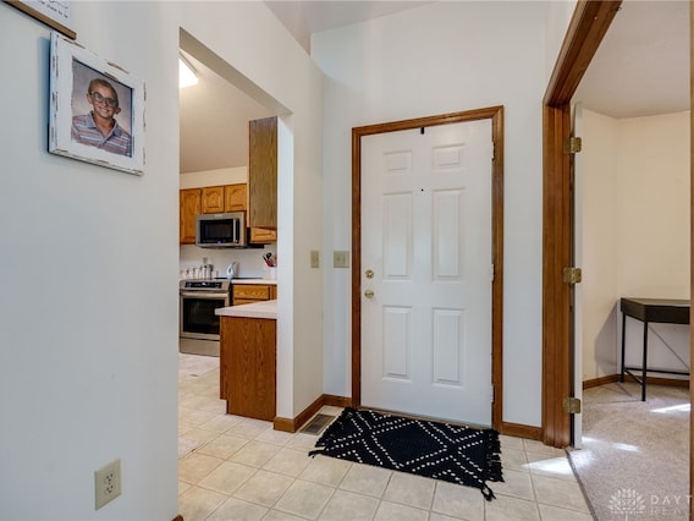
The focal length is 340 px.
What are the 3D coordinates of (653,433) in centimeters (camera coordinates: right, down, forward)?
(194, 110, 211)

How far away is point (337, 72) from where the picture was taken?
254cm

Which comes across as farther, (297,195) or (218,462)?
(297,195)

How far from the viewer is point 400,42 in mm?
2378

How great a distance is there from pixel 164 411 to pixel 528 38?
277 centimetres

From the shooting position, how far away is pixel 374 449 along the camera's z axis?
192cm

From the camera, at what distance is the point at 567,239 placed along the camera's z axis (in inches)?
75.7

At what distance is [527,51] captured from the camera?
2.07m

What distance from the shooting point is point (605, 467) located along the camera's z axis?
1.76m

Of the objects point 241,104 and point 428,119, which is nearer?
point 428,119

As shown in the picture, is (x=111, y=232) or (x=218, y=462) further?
(x=218, y=462)

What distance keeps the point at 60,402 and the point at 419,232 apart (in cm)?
196

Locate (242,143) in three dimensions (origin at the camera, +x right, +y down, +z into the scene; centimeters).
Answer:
(-131, -147, 428)

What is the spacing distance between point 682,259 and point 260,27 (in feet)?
12.3

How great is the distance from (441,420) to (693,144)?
2.06 m

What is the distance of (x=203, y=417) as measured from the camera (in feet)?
7.82

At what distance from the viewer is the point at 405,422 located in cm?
223

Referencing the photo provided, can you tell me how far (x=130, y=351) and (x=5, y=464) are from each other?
0.39 m

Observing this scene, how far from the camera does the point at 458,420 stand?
87.4 inches

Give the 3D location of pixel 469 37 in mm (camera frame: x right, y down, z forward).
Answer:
(808, -1463, 2210)

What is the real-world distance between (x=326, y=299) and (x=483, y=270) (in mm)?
1117

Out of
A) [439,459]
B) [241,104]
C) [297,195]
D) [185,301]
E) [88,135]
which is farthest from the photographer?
[185,301]

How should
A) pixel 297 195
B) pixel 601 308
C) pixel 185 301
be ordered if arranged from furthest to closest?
pixel 185 301 → pixel 601 308 → pixel 297 195
